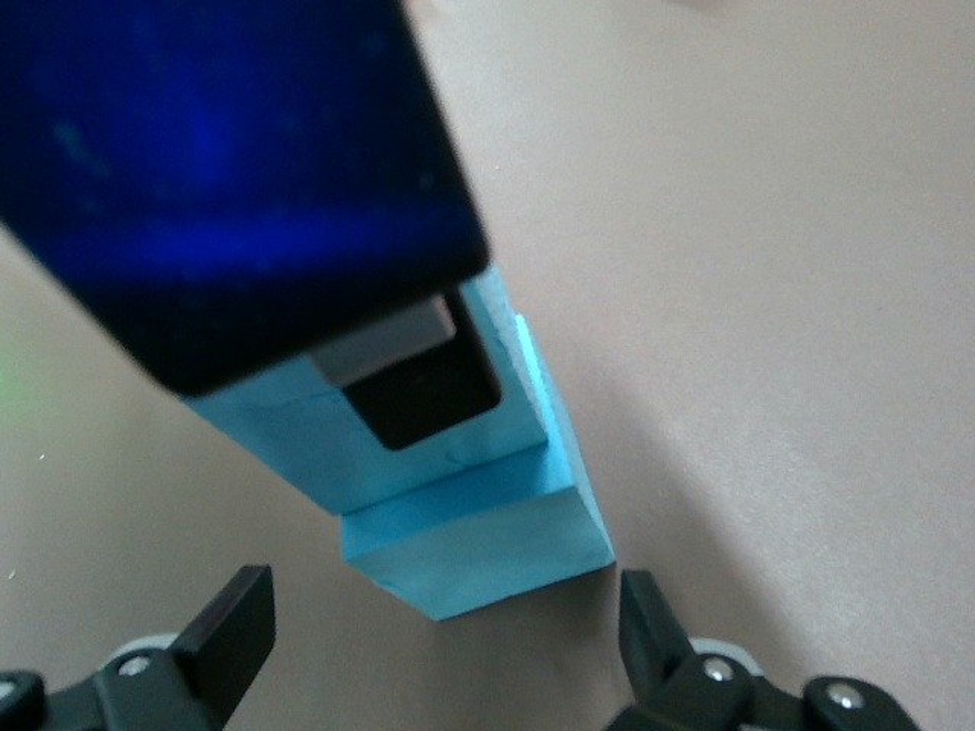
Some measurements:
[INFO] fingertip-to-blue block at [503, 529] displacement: Right: 1.4 centimetres; up: 1.8 centimetres; back: 0.7 centimetres
